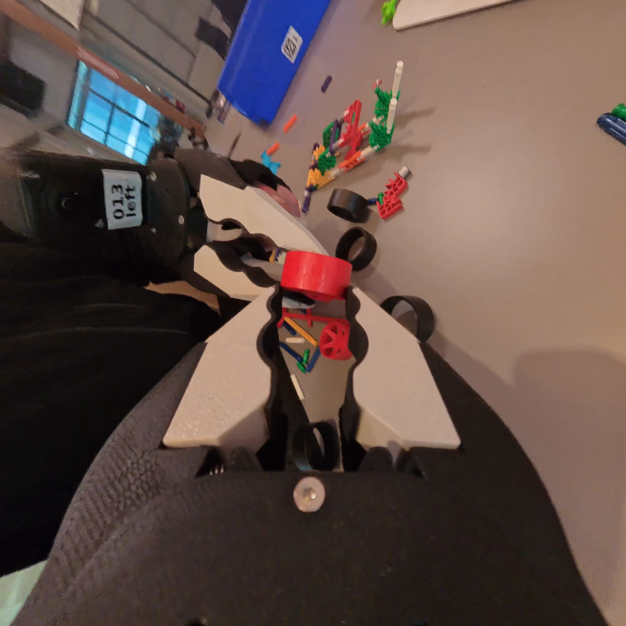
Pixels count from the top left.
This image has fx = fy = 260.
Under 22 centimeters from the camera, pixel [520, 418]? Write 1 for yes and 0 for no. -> 1
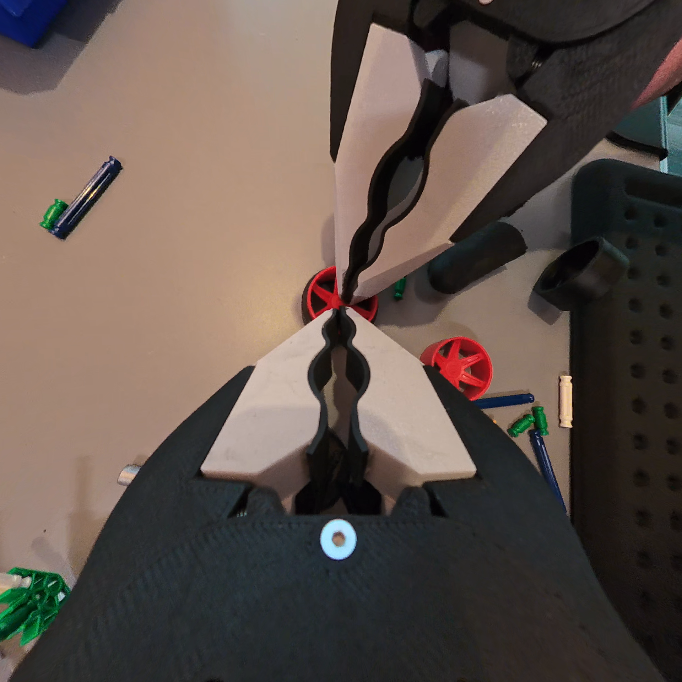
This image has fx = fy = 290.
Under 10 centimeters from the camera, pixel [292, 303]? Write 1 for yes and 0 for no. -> 0
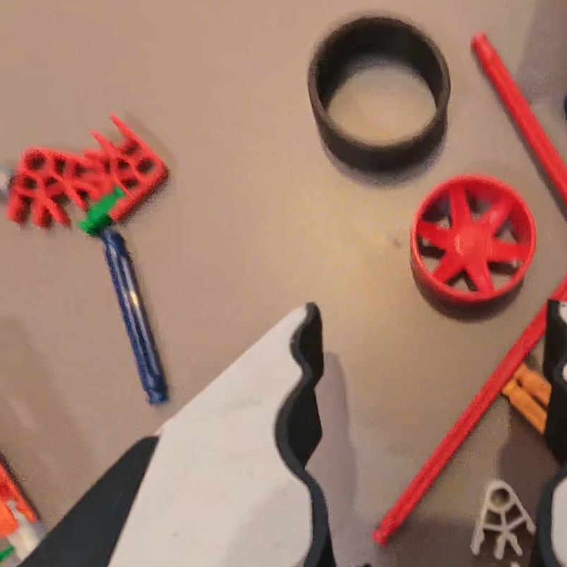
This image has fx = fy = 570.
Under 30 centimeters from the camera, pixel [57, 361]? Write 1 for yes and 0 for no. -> 1
